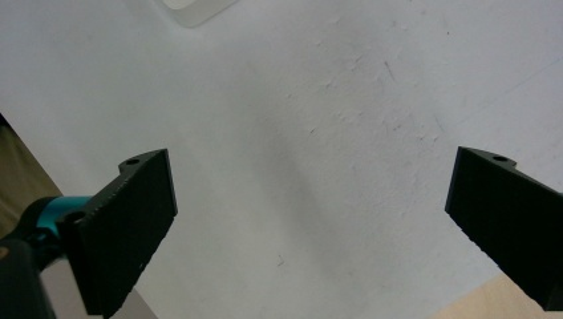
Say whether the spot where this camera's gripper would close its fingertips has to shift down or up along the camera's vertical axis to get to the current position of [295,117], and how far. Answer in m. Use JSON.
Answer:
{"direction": "up", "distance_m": 0.035}

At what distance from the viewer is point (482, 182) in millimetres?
83

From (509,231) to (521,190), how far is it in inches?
0.46

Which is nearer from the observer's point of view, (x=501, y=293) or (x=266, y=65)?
(x=266, y=65)

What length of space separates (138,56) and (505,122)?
0.26 m

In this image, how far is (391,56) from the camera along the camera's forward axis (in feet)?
0.65

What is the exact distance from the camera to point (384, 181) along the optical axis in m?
0.21

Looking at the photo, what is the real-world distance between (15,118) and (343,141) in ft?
0.72

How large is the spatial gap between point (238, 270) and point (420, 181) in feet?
0.48

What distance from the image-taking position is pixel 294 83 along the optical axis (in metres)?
0.20

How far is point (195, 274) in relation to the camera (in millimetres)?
206

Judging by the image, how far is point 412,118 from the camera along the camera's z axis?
0.663 ft

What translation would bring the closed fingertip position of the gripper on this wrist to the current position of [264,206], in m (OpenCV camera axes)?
(-0.020, 0.027, 0.091)

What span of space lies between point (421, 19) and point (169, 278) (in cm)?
25.2

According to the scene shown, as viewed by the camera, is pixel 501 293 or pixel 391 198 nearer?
pixel 391 198

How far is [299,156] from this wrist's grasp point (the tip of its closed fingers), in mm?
89

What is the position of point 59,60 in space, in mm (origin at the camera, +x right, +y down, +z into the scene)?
(-144, -64, 186)

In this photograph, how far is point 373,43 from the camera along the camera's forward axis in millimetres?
195

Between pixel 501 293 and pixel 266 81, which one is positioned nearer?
pixel 266 81

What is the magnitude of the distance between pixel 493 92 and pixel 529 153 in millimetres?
54

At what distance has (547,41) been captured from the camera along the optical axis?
0.20 meters

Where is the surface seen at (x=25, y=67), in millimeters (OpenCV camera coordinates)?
(-165, -59, 185)

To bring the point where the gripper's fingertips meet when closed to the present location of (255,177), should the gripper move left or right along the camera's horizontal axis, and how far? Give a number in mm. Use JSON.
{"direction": "left", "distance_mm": 26}

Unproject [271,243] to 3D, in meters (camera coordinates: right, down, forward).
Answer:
(-0.007, 0.061, 0.206)

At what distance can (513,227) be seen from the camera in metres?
0.07
